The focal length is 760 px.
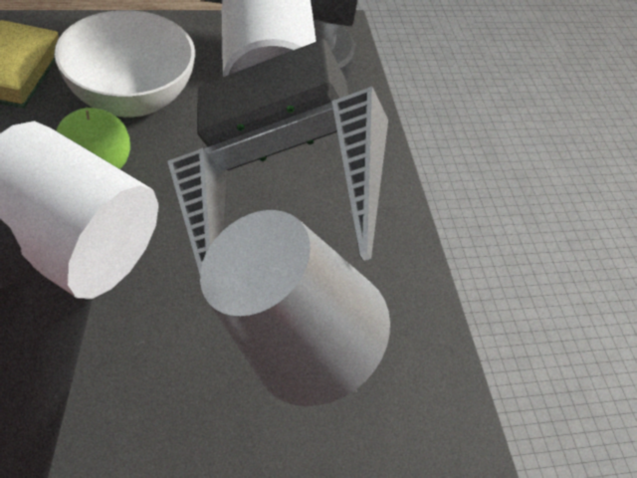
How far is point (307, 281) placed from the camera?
0.365m

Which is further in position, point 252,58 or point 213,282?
point 252,58

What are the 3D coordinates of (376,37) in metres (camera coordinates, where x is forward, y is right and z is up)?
(2.299, 0.175, 0.607)

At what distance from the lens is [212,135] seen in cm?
48.2

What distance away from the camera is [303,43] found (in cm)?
50.2

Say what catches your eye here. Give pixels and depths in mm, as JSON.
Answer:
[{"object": "bowl", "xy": [125, 61], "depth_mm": 823}]

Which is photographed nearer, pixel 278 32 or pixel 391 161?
pixel 278 32

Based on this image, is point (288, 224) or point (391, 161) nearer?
point (288, 224)

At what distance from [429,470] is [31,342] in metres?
0.340

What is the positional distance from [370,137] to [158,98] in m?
0.363

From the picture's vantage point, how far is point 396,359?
2.103 ft

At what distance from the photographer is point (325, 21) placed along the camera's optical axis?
2.589 ft

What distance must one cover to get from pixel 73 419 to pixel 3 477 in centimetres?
17.8

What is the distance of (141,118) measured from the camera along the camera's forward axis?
787 mm

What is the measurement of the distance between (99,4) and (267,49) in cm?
87.0

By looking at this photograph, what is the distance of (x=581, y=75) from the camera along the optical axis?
2.298 meters

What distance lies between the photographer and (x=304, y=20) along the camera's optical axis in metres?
0.520

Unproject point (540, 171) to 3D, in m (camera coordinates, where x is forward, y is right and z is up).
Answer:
(2.013, 0.587, 0.177)
